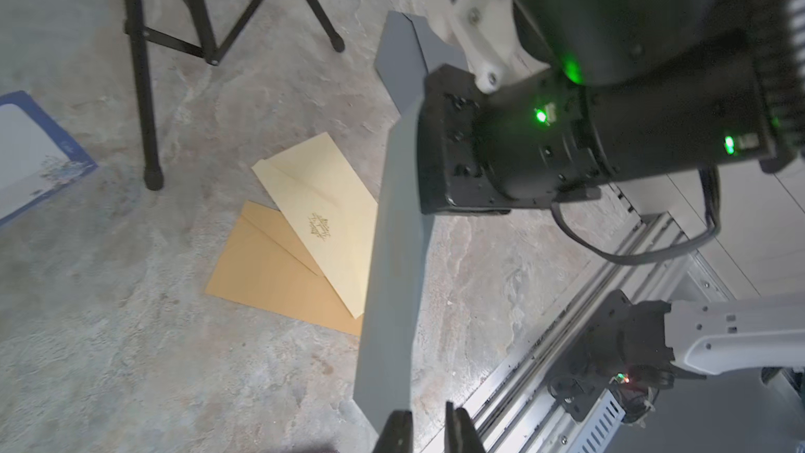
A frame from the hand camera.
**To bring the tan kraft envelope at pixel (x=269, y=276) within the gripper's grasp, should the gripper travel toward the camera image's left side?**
yes

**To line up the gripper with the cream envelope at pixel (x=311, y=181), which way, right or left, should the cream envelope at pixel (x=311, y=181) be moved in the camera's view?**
right

